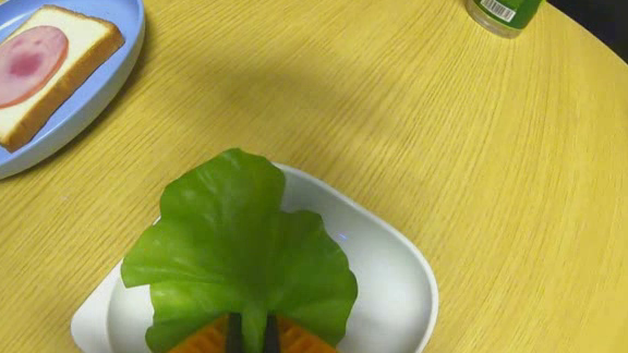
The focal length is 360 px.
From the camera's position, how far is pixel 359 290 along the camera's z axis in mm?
162

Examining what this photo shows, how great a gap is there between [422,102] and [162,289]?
0.20 meters

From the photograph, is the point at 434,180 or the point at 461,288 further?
the point at 434,180

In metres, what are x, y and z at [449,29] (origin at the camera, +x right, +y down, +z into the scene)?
(0.125, -0.147, 0.276)

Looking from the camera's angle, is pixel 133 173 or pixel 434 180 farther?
pixel 434 180

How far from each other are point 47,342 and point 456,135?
0.28 meters

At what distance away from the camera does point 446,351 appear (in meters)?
0.16

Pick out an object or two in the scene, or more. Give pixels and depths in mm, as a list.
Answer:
- round wooden desk [422,104]: 230 mm

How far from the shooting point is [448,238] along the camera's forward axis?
18.7 centimetres

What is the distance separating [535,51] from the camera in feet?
0.95

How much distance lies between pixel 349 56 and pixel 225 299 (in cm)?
19.9

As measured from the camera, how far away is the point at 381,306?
0.521 ft

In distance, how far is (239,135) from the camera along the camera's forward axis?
0.659ft

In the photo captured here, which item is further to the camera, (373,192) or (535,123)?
(535,123)

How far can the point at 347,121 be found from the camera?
215 mm

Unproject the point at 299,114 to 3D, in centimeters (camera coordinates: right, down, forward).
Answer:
(-0.8, -4.3, 21.3)

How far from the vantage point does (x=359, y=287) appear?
6.38 inches

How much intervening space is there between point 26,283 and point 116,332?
0.07 m
